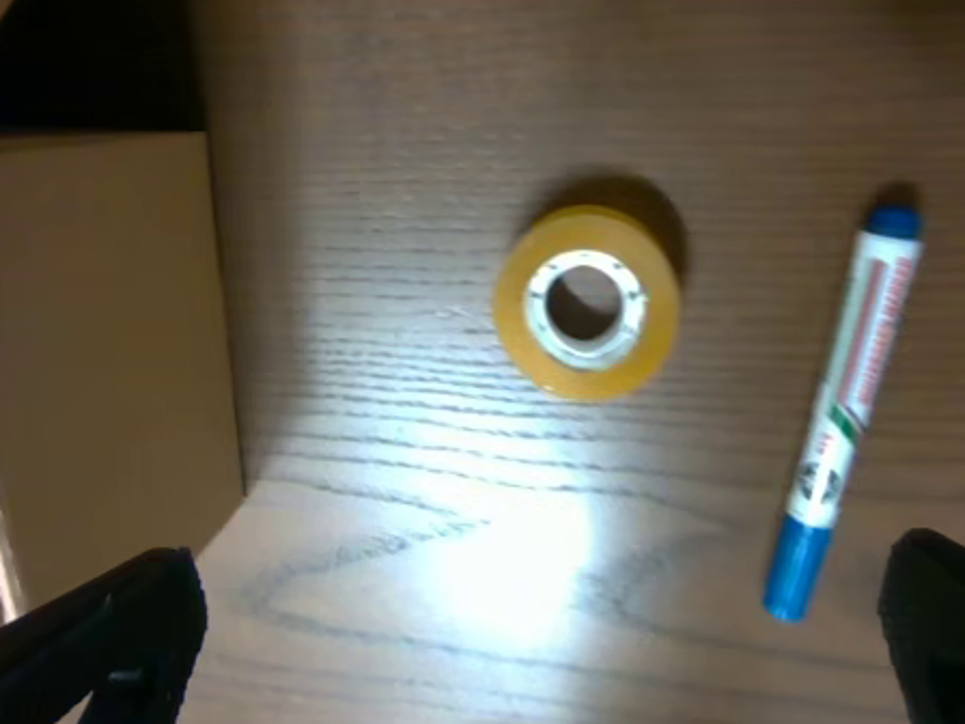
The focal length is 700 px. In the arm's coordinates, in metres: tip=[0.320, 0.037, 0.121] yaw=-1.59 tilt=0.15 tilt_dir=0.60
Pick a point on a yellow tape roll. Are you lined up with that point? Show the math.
Yellow tape roll: at (586, 369)
Where the gripper would land: (563, 338)
Error right in the image ≈ 0.007 m
Error up in the image ≈ -0.008 m
Image right, in the arm's axes = (cos(yaw), sin(yaw)) = (cos(-1.59), sin(-1.59)) = (-0.019, -1.000)
Image up, in the arm's axes = (-sin(yaw), cos(yaw)) = (1.000, -0.019)
Move = error right × image right + error up × image up = 0.007 × (-0.019, -1.000) + (-0.008) × (1.000, -0.019) = (-0.008, -0.007) m
Target = tip + move = (0.320, 0.037) + (-0.008, -0.007) = (0.312, 0.030) m
Distance to move = √((-0.008)² + (-0.007)²) = 0.011 m
Lined up (within 0.02 m)? 0.011 < 0.02, so yes
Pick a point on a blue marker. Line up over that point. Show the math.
Blue marker: at (888, 238)
Where the gripper would land: (563, 338)
Error right in the image ≈ 0.088 m
Error up in the image ≈ 0.033 m
Image right, in the arm's axes = (cos(yaw), sin(yaw)) = (cos(-1.59), sin(-1.59)) = (-0.019, -1.000)
Image up, in the arm's axes = (-sin(yaw), cos(yaw)) = (1.000, -0.019)
Move = error right × image right + error up × image up = 0.088 × (-0.019, -1.000) + 0.033 × (1.000, -0.019) = (0.031, -0.089) m
Target = tip + move = (0.320, 0.037) + (0.031, -0.089) = (0.351, -0.052) m
Distance to move = √(0.031² + (-0.089)²) = 0.094 m
Lined up to begin with (within 0.02 m)? 0.094 ≥ 0.02, so no
